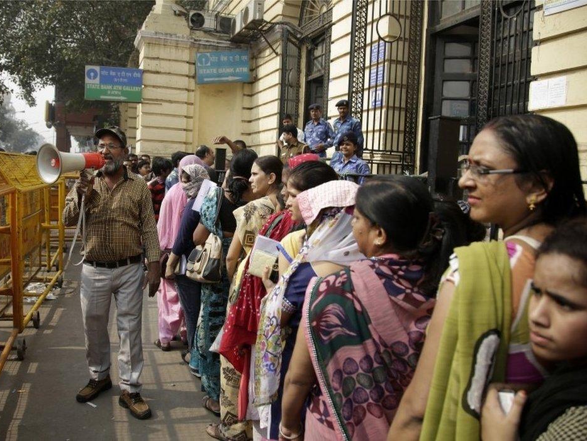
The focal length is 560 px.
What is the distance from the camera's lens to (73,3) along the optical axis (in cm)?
2383

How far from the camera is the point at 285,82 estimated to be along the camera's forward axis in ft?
51.6

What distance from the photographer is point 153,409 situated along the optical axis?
412 centimetres

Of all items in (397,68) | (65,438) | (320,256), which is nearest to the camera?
(320,256)

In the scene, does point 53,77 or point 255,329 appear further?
point 53,77

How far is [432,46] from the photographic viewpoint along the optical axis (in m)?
9.56

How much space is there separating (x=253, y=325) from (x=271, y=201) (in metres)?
0.97

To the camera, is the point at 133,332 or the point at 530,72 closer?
the point at 133,332

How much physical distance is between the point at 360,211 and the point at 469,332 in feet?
2.47

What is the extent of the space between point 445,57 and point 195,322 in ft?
22.8

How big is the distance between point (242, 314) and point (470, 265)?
6.01 feet

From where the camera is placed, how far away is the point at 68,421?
12.6ft

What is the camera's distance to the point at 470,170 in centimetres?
156

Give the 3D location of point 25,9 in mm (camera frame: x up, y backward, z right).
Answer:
(9550, -25141, -12126)

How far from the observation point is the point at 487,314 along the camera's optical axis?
129 centimetres

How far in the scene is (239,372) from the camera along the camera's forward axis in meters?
3.23

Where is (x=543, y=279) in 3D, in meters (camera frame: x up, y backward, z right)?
(-0.13, -1.22, 0.55)

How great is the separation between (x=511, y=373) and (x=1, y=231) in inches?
160

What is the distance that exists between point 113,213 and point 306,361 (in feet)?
8.20

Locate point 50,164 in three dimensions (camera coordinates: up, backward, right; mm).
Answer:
(341, -3405, -1491)

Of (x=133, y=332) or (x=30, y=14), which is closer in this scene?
(x=133, y=332)

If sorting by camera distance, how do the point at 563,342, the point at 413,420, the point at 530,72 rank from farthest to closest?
the point at 530,72
the point at 413,420
the point at 563,342

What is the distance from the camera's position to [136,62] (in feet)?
80.1
